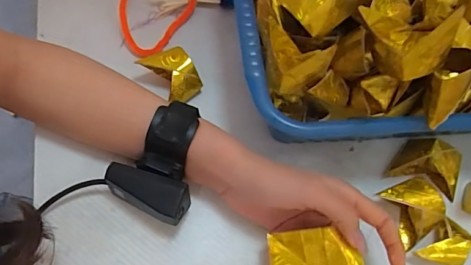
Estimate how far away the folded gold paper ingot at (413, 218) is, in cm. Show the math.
Endpoints: (381, 191), (411, 249)
Real span ≈ 5.8 cm
Span in the image = √((411 - 381)² + (249 - 191)²) = 65 px
Focal length ≈ 400 px
Distance = focal length × real span / span in the image = 400 × 5.8 / 65 = 35.7 cm
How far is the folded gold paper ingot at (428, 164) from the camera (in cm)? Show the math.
Endpoints: (388, 165), (455, 191)
Real span ≈ 6.6 cm
Span in the image = √((455 - 388)² + (191 - 165)²) = 72 px
Distance = focal length × real span / span in the image = 400 × 6.6 / 72 = 36.7 cm
